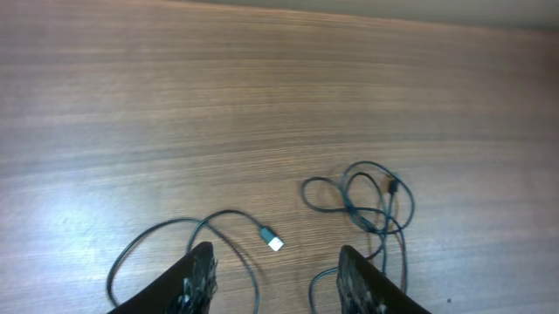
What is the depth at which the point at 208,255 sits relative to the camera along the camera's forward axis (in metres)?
0.087

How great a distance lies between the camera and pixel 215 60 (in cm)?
39.7

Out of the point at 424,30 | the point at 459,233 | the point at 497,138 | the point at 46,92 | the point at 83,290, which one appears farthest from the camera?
the point at 424,30

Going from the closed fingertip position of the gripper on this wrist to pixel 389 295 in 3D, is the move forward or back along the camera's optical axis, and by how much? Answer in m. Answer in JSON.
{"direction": "back", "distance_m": 0.034}

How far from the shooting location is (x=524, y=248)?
1.309ft

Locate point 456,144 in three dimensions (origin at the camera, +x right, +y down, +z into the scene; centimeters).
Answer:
(27.2, -2.1, 43.3)

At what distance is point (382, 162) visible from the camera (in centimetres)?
39.8

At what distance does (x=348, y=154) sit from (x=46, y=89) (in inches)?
15.32

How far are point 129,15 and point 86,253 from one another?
1.039 feet

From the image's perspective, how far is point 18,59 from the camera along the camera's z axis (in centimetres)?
34.4

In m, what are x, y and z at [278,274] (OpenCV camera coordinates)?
(-0.002, 0.134, 0.325)

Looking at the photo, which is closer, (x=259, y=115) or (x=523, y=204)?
(x=259, y=115)

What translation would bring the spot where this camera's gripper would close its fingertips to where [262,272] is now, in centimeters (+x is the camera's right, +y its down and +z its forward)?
(-1.9, 9.7, 22.7)

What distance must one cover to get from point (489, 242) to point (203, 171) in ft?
1.315

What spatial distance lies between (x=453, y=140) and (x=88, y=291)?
512 millimetres

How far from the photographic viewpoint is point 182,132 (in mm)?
356

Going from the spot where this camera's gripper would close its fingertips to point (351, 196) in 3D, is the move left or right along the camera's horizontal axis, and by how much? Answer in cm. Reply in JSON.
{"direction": "right", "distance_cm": 9.5}

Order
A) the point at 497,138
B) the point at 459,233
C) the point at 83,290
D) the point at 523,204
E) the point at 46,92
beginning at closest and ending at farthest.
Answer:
the point at 83,290
the point at 46,92
the point at 459,233
the point at 523,204
the point at 497,138

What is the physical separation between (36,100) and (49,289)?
215 mm

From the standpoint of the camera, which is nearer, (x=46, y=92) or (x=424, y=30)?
(x=46, y=92)

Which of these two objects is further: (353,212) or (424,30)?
(424,30)

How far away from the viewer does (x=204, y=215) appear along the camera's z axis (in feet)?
1.080

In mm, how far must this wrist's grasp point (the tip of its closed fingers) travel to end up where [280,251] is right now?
250

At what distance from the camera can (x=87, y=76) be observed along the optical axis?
13.95 inches

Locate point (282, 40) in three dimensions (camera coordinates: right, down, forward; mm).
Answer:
(4, -179, 431)

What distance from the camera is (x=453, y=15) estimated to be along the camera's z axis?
0.516 metres

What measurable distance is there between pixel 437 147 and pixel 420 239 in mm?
143
